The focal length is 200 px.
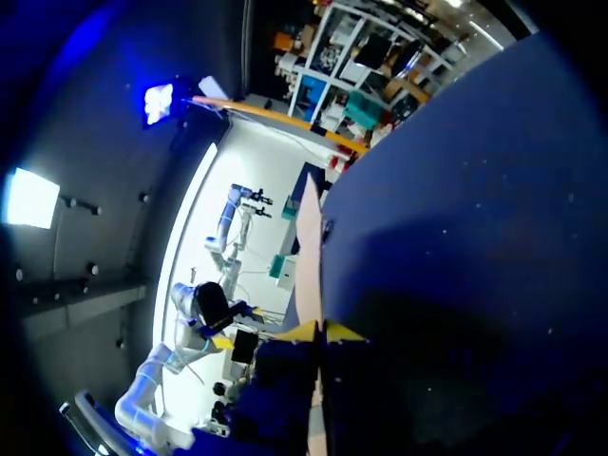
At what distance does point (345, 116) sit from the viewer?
8.384ft

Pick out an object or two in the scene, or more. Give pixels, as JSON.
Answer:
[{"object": "cardboard", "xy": [312, 246]}]

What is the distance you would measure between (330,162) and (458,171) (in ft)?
11.739

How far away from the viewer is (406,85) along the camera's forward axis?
1.406 m

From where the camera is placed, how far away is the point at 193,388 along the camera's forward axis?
2.556 meters

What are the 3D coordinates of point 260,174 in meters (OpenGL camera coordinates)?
(-0.979, 1.192, -3.156)

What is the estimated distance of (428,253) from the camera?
192 millimetres

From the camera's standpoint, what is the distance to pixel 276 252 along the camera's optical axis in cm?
316.5

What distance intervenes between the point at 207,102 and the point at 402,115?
2.090 metres

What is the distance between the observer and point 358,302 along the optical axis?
29.7 cm

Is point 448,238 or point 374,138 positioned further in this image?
point 374,138

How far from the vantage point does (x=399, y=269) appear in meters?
0.233

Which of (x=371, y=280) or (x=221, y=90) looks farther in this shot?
(x=221, y=90)

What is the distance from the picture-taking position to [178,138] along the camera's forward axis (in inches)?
94.87

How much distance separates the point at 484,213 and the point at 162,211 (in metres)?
3.746

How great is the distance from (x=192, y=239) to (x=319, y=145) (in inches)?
110.08

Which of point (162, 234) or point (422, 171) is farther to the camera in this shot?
point (162, 234)

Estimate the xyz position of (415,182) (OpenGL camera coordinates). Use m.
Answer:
(0.141, 0.089, -0.254)
